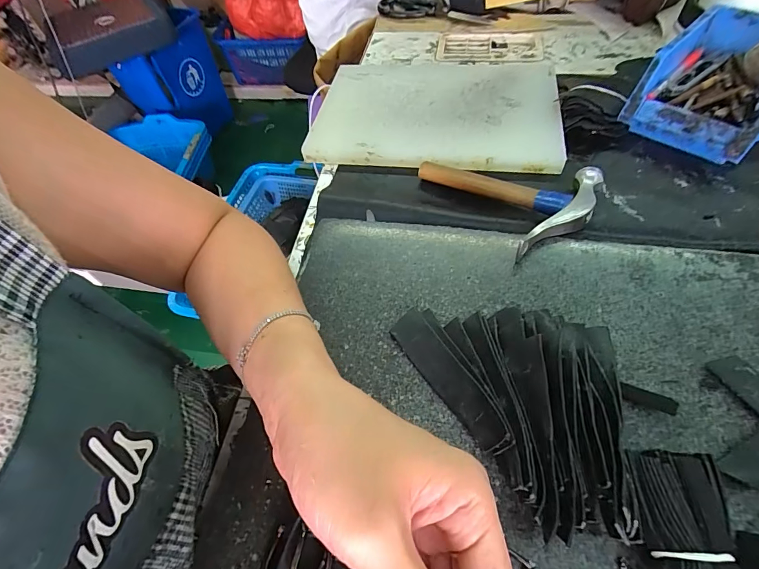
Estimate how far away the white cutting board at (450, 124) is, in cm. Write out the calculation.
Edge pixels: (305, 137), (564, 137)
Physical span ≈ 32.9 cm
Span in pixels = 564 − 305 = 259 px
Focal length ≈ 380 px
Depth = focal length × physical span ÷ span in pixels = 380 × 32.9 ÷ 259 = 48.3 cm
